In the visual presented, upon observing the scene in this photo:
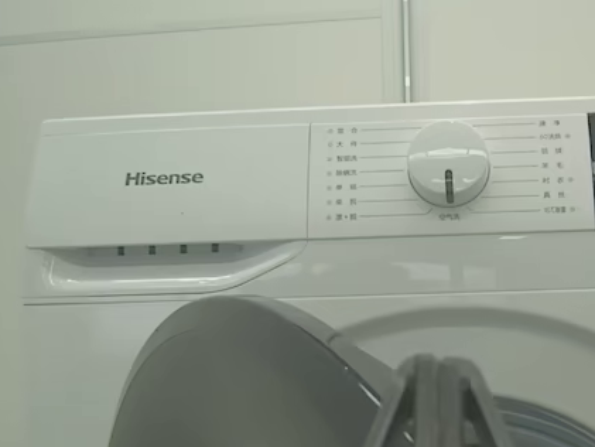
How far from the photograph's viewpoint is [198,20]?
1090 mm

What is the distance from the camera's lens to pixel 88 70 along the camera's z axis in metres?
1.138

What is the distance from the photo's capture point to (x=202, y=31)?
1.089 m

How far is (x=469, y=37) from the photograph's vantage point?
96.6 cm

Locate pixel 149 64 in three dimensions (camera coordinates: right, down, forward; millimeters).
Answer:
(-211, -232, 1112)

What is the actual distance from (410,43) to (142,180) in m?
0.669

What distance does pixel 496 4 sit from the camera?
96.1 cm

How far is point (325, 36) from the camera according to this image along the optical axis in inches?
40.98

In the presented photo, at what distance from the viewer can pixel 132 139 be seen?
1.402 ft

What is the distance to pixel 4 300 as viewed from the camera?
3.794 feet

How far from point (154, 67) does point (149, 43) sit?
0.036 meters

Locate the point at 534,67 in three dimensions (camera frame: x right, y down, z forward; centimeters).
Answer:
(32.8, -21.6, 93.7)

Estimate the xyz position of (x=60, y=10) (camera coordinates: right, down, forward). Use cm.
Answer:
(-34.6, -31.5, 115.2)

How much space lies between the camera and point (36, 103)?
1158 millimetres
